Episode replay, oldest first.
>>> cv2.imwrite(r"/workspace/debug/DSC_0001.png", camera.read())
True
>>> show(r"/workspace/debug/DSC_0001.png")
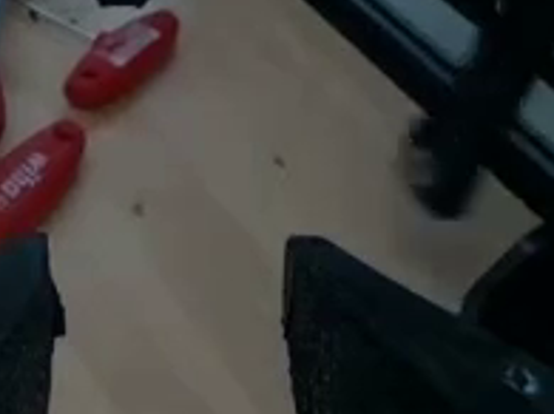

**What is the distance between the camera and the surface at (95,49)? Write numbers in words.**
Three hundred ninety-seven millimetres

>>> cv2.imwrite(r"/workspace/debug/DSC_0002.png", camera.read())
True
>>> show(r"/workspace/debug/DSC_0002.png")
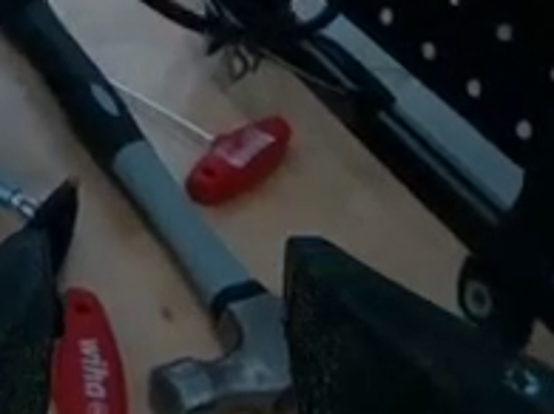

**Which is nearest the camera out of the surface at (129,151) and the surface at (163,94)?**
The surface at (129,151)

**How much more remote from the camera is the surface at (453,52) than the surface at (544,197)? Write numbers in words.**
One hundred twenty-one millimetres

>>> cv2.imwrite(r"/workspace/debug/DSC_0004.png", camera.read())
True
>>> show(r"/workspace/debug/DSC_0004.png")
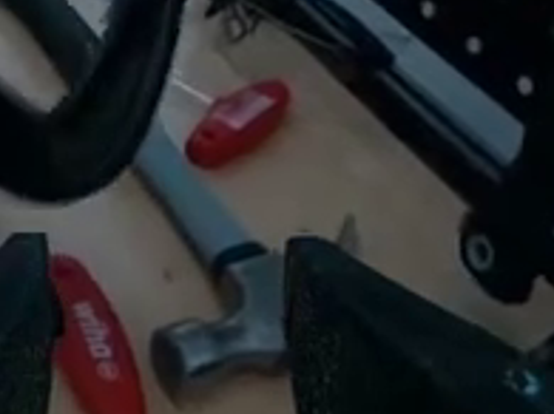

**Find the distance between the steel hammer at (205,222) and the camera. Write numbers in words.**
Three hundred eighty millimetres

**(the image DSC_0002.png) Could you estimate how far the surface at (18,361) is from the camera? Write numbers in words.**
Seventy-six millimetres

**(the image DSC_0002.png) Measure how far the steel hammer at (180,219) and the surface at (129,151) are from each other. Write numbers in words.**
Forty-four millimetres

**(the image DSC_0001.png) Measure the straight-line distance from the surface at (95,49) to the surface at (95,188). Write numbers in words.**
Seventy-six millimetres

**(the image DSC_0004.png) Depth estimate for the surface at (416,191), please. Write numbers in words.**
Four hundred fifty-nine millimetres

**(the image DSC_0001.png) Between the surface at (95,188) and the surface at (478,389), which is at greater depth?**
The surface at (95,188)

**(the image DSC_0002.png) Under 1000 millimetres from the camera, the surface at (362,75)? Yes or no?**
Yes

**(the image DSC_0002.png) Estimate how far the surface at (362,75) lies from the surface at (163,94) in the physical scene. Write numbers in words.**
One hundred eight millimetres

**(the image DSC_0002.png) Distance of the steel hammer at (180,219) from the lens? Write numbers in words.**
Three hundred ninety-four millimetres

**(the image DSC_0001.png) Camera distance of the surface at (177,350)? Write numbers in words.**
Three hundred seventeen millimetres

